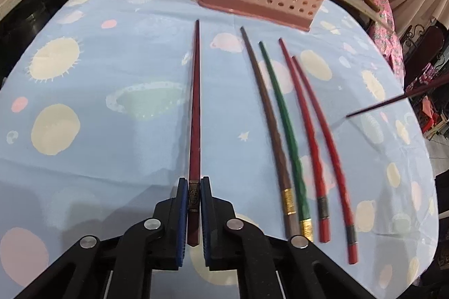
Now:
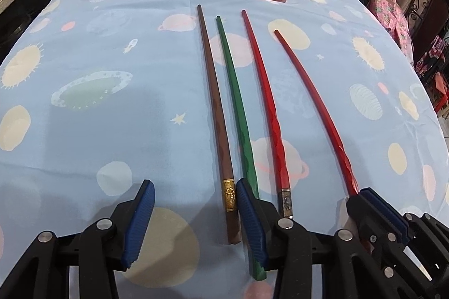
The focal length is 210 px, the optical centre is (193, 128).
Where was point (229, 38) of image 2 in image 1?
[273, 65]
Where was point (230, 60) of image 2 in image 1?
[277, 86]
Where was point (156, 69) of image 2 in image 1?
[217, 87]
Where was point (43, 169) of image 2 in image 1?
[105, 179]
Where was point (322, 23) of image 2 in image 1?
[339, 56]
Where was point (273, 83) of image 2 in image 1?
[309, 109]
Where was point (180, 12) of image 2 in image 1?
[227, 32]
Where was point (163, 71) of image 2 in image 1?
[224, 89]
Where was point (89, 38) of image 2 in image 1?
[139, 42]
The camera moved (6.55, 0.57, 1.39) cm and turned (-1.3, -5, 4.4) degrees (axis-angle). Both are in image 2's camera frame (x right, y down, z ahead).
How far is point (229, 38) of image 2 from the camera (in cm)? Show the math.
Match in image 1: (273, 65)
Lens distortion: too large to triangulate
Depth by eye ≈ 19.1 cm
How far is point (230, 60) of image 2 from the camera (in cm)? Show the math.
Match in image 1: (277, 86)
Lens distortion: too large to triangulate
Depth by eye ≈ 17.3 cm
